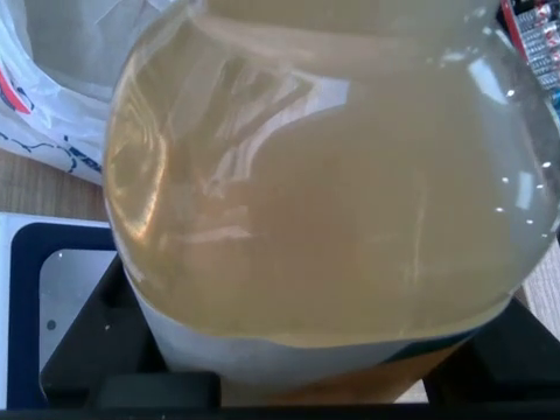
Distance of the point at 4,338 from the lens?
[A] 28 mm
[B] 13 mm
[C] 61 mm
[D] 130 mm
[D] 130 mm
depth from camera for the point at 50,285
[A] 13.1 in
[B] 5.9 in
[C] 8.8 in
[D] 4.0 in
[B] 5.9 in
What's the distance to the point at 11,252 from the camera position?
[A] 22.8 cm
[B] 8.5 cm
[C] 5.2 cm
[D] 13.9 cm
[D] 13.9 cm
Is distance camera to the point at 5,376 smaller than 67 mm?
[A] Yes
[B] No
[B] No
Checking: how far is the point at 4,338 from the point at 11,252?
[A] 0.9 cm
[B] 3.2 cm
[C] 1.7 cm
[B] 3.2 cm
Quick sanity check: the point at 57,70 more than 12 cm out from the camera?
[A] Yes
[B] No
[A] Yes
